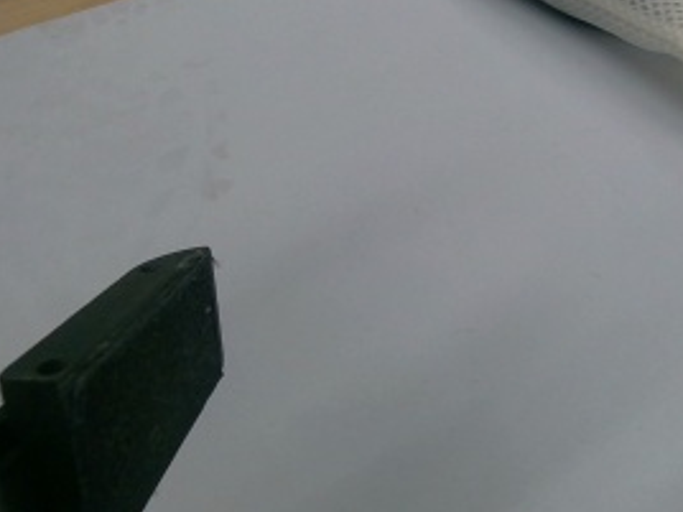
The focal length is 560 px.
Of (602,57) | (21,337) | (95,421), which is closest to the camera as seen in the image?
(95,421)

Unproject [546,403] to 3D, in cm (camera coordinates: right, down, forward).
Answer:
(6.1, 4.4, 16.0)

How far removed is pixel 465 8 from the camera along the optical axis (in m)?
0.284

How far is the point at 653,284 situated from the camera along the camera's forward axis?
175 mm

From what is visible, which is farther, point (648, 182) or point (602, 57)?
point (602, 57)

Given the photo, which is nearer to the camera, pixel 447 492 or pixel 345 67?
pixel 447 492

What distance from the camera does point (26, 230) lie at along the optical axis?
0.239 metres

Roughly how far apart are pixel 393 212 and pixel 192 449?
0.106 meters

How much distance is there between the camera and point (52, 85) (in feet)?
0.976

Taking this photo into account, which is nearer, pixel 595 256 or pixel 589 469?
pixel 589 469

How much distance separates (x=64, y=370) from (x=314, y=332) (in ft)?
0.418

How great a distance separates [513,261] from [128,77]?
216 mm

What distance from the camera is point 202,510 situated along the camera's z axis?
0.534ft

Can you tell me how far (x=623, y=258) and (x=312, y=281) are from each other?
11.0 cm

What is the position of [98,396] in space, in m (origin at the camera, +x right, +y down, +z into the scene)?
(-0.027, 0.016, 0.067)

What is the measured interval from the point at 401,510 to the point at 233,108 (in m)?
0.190

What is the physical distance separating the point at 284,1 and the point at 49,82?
0.130 m

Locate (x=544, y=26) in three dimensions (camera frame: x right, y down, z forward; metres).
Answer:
(0.102, -0.116, 0.265)

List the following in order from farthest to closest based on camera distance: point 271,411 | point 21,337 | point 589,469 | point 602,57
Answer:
point 602,57, point 21,337, point 271,411, point 589,469

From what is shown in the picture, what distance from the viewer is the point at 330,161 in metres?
0.233

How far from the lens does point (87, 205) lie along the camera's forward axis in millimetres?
242

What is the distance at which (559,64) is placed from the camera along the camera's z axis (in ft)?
0.809

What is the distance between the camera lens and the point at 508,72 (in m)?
0.249
